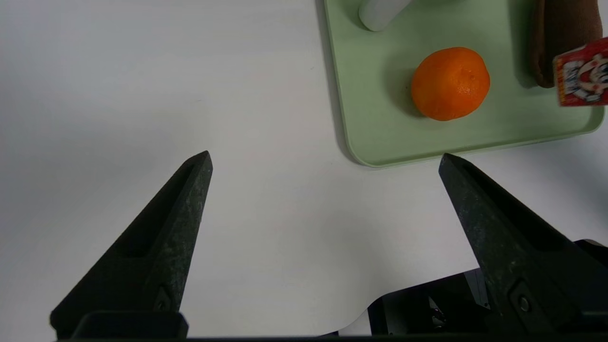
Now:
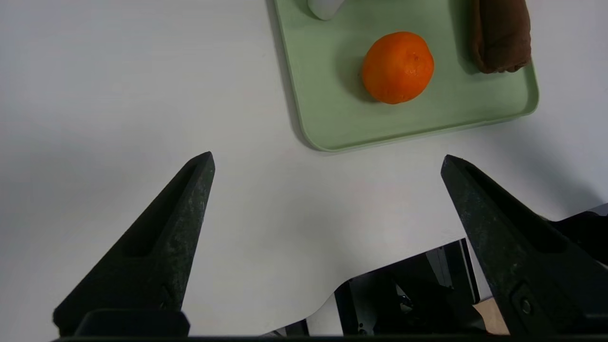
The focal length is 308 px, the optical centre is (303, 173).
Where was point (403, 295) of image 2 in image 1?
[435, 308]
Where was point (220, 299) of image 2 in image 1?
[258, 305]
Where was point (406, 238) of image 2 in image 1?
[446, 257]
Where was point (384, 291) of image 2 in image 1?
[417, 304]
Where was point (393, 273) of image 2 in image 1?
[427, 288]
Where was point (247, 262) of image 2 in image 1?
[286, 270]
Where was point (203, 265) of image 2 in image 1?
[244, 270]
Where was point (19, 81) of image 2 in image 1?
[89, 90]
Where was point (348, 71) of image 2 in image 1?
[397, 83]
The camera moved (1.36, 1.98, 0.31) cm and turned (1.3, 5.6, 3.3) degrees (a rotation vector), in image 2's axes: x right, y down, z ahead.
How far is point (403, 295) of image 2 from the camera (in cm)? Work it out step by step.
Match in image 1: (435, 308)
Lens distortion: small
With the camera's turn undone = (435, 308) rotated by (-1.3, -5.6, -3.3) degrees = (409, 304)
Shift in y = 304 - 295 = 9 px, too small to triangulate
Depth ≈ 46.6 cm
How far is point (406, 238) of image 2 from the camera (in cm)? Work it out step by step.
Match in image 1: (446, 257)
Lens distortion: small
With the camera's turn undone = (446, 257) rotated by (-1.3, -5.6, -3.3) degrees = (416, 254)
Shift in y = 254 - 238 = 16 px
Pixels from centre = 254 - 173 = 81 px
Depth = (focal length × move down - pixels from centre × move ahead) / shift = (308 × 1.98 - 81 × 0.31) / 16 = (609.84 - 25.11) / 16 = 584.73 / 16 = 36.5 cm
